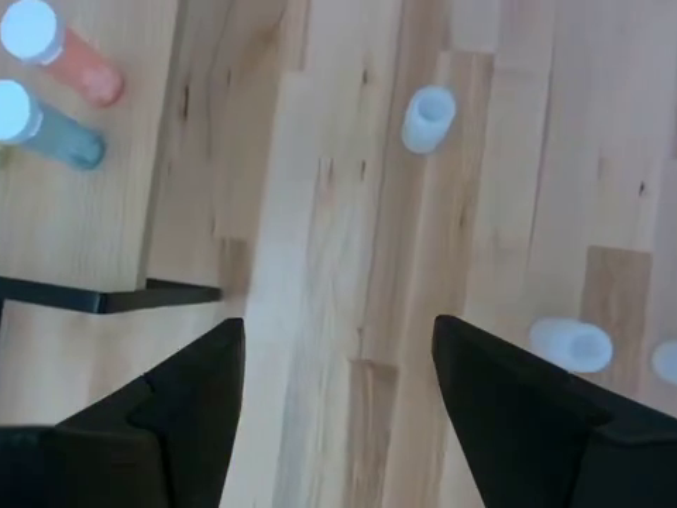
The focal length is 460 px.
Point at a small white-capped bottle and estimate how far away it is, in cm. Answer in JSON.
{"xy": [569, 343], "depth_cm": 30.1}
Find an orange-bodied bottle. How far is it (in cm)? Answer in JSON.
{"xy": [40, 40], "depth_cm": 19.4}
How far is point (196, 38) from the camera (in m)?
0.408
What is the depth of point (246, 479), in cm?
38.2
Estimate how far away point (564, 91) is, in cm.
36.4
